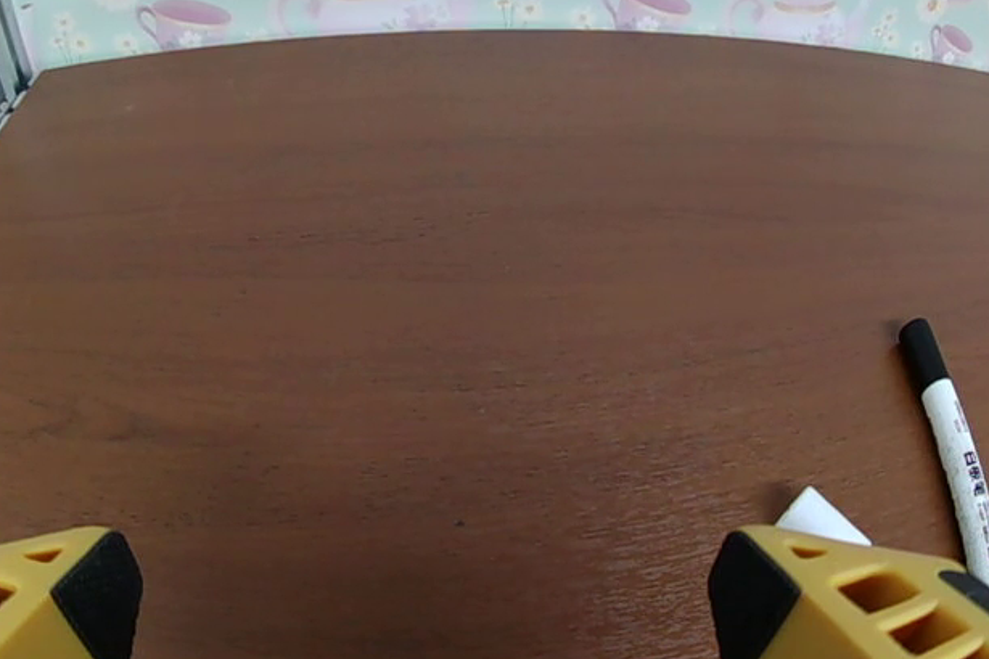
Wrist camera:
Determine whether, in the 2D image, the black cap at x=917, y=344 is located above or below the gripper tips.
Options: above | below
above
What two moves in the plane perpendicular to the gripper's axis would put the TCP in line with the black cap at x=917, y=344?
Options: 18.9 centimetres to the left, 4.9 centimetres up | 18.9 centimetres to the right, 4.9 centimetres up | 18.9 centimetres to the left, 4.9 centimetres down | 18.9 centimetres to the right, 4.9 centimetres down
18.9 centimetres to the right, 4.9 centimetres down
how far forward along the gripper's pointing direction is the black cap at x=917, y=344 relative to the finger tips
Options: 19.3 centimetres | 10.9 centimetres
10.9 centimetres
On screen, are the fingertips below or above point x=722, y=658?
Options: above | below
above
